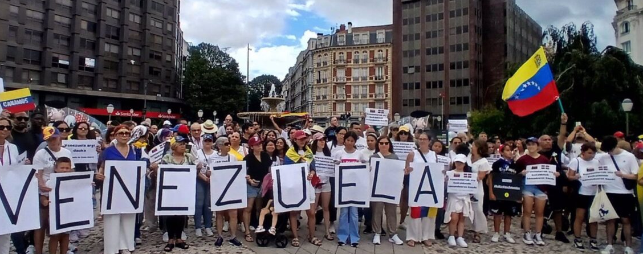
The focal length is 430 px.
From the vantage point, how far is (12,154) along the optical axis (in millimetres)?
5490

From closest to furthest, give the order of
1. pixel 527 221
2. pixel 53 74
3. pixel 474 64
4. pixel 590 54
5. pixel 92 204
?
pixel 92 204
pixel 527 221
pixel 590 54
pixel 53 74
pixel 474 64

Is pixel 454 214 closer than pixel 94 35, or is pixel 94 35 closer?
pixel 454 214

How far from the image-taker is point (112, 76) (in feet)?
198

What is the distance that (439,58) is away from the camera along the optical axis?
7062 centimetres

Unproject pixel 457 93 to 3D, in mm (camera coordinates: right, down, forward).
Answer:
(22001, -5472, 69305)

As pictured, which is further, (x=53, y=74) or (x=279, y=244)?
(x=53, y=74)

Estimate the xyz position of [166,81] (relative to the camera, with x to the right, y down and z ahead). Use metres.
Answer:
(-23.76, -6.94, 66.66)

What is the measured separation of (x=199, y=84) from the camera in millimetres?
64729

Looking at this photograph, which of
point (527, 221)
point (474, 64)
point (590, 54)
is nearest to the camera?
point (527, 221)

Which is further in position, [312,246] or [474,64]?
[474,64]

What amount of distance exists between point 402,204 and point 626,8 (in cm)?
6359

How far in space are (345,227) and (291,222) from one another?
94 centimetres

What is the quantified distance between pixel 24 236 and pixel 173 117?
211 feet

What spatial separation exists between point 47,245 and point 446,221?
21.9ft

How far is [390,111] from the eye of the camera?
7748 cm

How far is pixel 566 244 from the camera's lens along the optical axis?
7672mm

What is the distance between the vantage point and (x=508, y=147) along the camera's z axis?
8.22 meters

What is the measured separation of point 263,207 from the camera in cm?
771

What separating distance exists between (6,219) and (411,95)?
70.4m

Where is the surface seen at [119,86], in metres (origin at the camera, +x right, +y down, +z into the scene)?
(-28.11, -5.69, 60.92)

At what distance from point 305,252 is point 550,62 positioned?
25.0 metres

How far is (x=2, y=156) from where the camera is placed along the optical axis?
539 cm
